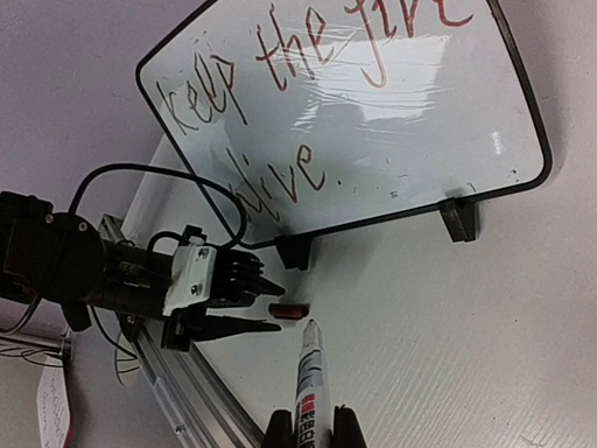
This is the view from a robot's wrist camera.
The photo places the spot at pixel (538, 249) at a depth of 23.6 cm.
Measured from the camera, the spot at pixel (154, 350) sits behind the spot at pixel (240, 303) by 25.5 cm.
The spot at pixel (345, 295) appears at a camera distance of 33.4 cm.
